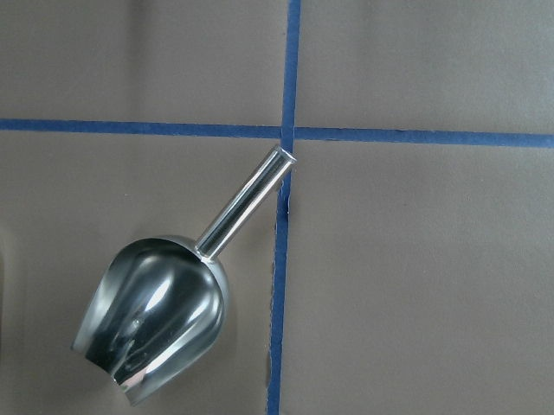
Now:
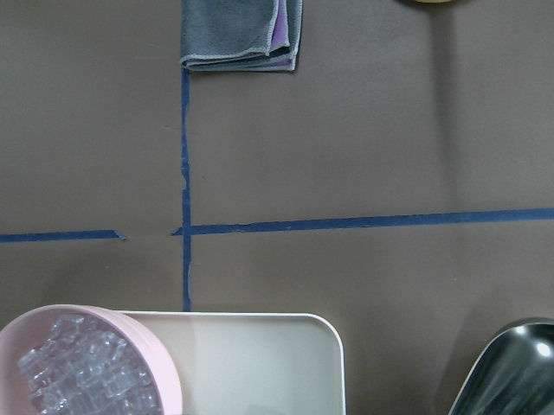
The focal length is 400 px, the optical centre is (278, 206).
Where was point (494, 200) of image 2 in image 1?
[174, 111]
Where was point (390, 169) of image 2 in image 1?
[74, 66]
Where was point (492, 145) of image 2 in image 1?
[179, 51]
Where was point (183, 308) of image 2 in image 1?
out of view
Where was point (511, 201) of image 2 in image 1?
[190, 115]
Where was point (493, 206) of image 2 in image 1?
[172, 118]
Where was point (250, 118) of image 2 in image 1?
out of view
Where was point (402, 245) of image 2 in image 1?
[77, 154]
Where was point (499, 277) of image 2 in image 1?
[168, 196]
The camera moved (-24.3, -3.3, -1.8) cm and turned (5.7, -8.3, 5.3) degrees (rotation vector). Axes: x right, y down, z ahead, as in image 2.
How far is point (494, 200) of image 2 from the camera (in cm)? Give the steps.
Match in image 1: (174, 111)
Lens distortion: small
With the camera's turn undone = (174, 111) rotated by (-5.7, 8.3, -5.3) degrees = (229, 161)
Parallax in x = 229 − 494 = -265 px
Pixels from centre = 229 − 278 = -49 px
Depth = (focal length × move right − pixels from centre × move ahead) ÷ parallax = (400 × (-24.3) − (-49) × (-1.8)) ÷ (-265) = (-9720 − 88.2) ÷ (-265) = -9808.2 ÷ (-265) = 37.0 cm
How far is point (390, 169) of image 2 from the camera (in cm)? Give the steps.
Match in image 1: (74, 66)
Lens distortion: small
With the camera's turn undone = (74, 66) rotated by (-5.7, 8.3, -5.3) degrees = (138, 131)
Parallax in x = 138 − 390 = -252 px
Pixels from centre = 138 − 278 = -140 px
Depth = (focal length × move right − pixels from centre × move ahead) ÷ parallax = (400 × (-24.3) − (-140) × (-1.8)) ÷ (-252) = (-9720 − 252) ÷ (-252) = -9972 ÷ (-252) = 39.6 cm
